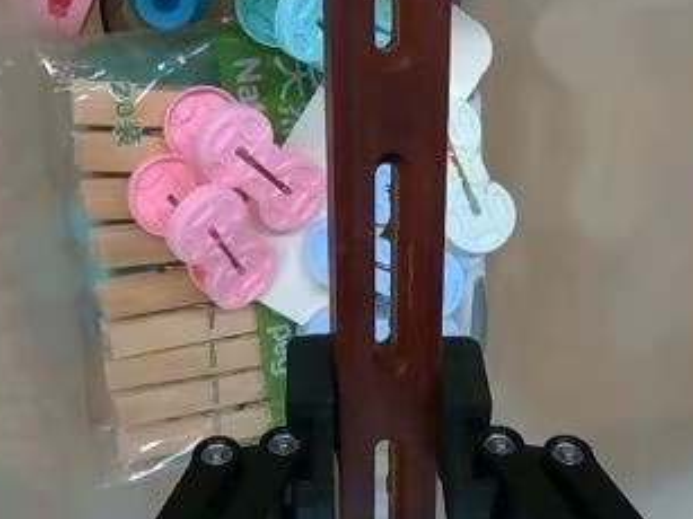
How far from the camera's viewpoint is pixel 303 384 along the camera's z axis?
0.161 m

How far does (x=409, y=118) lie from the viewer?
150mm

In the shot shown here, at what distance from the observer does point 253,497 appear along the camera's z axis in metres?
0.145

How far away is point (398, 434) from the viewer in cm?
16.4

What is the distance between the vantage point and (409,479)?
0.167 metres

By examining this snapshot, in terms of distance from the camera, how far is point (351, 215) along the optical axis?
0.153m

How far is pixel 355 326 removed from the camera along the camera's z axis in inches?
6.23

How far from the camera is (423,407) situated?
0.164 metres

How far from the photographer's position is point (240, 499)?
14.5cm
